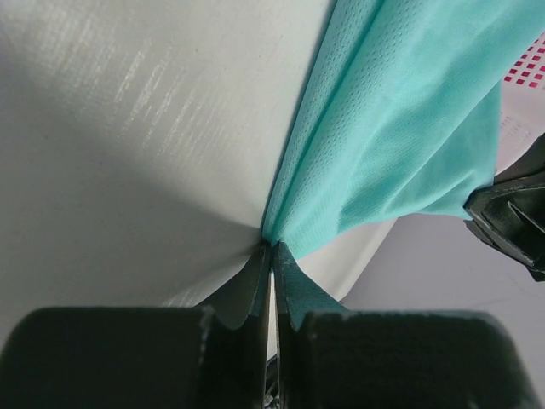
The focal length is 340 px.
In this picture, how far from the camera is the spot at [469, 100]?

Roughly 17.9 cm.

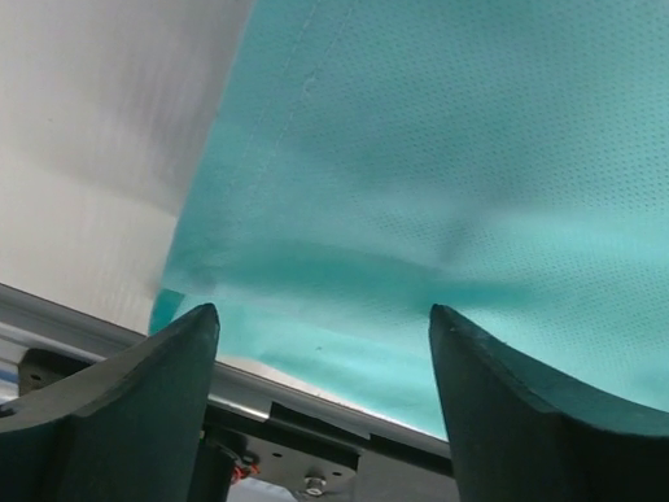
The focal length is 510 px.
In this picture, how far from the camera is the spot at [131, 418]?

Roughly 8.4 cm.

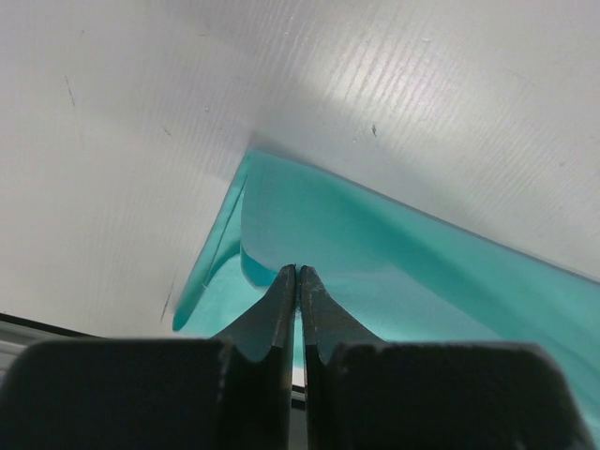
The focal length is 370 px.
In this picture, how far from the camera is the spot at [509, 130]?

Roughly 23.1 cm.

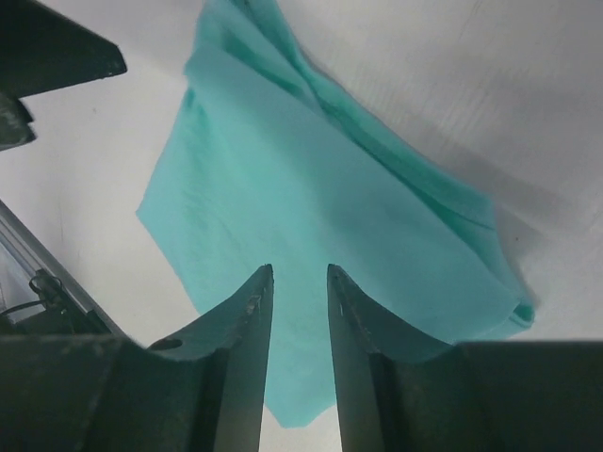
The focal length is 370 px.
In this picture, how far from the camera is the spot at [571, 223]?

Roughly 15.7 cm.

